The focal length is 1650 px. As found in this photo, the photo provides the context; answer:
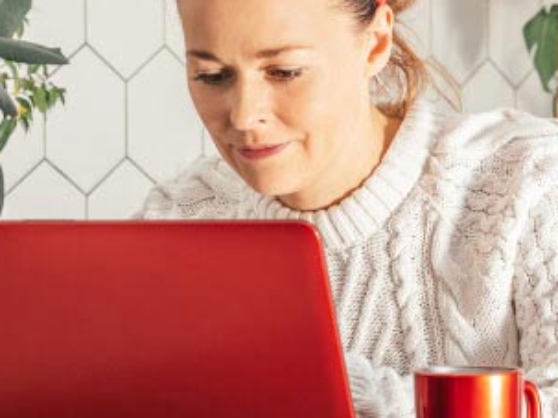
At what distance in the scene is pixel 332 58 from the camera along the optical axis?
1503 millimetres

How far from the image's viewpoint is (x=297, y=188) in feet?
4.95

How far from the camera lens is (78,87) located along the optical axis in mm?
2289

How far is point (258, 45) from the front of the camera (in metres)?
1.43

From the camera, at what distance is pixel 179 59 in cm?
241

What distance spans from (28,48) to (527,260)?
62 cm

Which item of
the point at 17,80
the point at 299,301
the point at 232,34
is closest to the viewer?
the point at 299,301

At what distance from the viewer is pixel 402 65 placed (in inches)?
69.8

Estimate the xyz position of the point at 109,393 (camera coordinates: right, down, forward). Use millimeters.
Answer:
(-103, 112, 999)

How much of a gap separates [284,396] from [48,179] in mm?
1342

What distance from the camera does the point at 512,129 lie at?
1.60 m

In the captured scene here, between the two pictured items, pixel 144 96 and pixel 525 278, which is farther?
pixel 144 96

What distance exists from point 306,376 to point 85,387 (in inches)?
5.7

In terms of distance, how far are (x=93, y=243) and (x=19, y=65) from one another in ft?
4.03

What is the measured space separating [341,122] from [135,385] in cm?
57

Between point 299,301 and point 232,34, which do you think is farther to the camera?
point 232,34

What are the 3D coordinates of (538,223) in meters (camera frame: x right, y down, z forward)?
(0.24, 0.01, 1.50)

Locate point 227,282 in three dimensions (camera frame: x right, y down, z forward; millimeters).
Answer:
(-30, 42, 943)

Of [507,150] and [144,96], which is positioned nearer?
[507,150]

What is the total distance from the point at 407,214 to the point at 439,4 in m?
1.18

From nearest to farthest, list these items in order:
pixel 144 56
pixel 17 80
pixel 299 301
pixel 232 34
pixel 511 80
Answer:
pixel 299 301, pixel 232 34, pixel 17 80, pixel 144 56, pixel 511 80

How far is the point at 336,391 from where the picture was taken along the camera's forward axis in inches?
37.6

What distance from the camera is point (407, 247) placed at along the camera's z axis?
159cm
